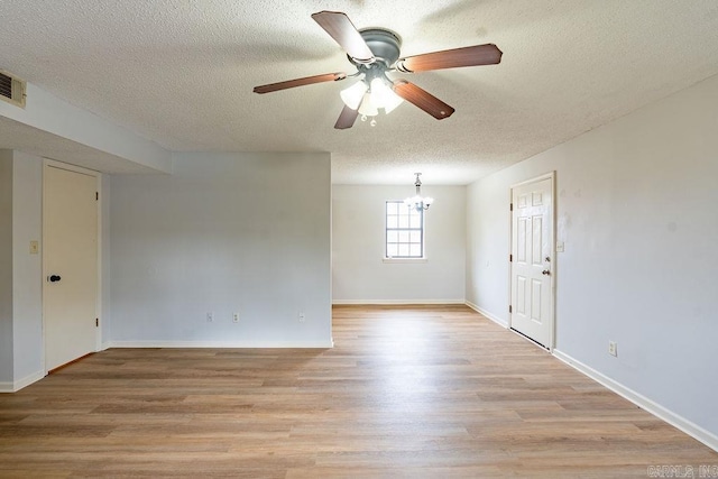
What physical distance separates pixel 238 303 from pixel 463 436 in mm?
2933

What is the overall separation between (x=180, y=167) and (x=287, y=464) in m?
3.55

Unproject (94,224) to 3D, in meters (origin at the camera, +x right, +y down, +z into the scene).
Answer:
(-3.09, -0.17, 3.95)

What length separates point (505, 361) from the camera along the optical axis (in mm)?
3703

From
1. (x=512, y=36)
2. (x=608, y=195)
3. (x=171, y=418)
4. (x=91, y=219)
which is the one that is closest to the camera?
(x=512, y=36)

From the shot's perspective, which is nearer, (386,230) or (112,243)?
(112,243)

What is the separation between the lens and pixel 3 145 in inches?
111

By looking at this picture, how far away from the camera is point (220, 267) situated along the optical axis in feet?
13.7

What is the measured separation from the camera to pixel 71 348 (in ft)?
12.0

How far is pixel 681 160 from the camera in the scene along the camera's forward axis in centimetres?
240

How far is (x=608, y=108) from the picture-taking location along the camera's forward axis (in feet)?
8.91

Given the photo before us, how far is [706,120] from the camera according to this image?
224 cm

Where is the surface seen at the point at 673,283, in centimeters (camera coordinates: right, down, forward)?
(228, 32, 245)

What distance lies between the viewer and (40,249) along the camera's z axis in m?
3.25

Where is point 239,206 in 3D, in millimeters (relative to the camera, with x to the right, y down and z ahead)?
(-1480, -403, 4180)

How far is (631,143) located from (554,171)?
1.03 meters

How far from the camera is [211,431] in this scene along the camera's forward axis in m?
2.39

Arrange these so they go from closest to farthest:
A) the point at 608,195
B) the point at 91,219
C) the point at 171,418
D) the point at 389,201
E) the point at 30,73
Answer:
the point at 30,73 < the point at 171,418 < the point at 608,195 < the point at 91,219 < the point at 389,201

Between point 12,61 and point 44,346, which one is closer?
point 12,61

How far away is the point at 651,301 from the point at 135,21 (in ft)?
12.6

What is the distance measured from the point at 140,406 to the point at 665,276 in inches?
165

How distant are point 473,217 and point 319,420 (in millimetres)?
4967
